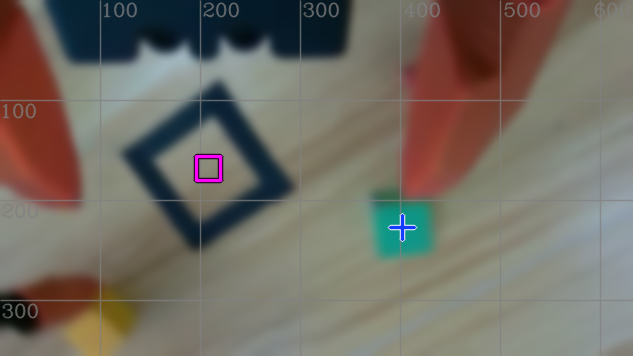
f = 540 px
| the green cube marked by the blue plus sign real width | 4.2cm |
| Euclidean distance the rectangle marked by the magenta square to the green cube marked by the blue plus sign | 15.6cm |
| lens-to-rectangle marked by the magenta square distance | 42.9cm |
